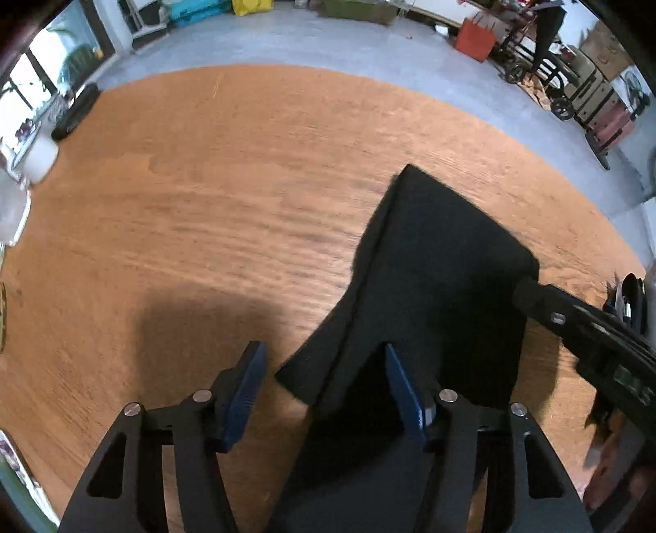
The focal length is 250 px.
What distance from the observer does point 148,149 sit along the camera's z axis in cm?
20.2

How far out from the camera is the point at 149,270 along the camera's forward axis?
179mm

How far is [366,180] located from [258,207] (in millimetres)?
92

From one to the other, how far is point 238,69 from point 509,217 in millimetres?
364

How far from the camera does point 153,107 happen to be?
21.6cm

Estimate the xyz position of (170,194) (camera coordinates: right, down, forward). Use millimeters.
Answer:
(-142, -79, 193)

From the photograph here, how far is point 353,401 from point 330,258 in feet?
0.343

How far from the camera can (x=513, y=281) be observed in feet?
0.571

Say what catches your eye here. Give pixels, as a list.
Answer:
- black garment (435, 279)
- round wooden table (230, 197)
- white cup (41, 156)

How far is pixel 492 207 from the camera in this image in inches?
7.98

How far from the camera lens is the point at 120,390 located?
6.10 inches

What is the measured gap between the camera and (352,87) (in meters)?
0.219

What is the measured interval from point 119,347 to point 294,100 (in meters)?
0.292

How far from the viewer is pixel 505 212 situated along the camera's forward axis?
0.203 m

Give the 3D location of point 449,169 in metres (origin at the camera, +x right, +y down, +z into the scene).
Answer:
(0.118, -0.105, 0.205)

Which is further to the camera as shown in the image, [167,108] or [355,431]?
[167,108]

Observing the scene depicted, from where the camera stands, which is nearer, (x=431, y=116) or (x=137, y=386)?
(x=137, y=386)
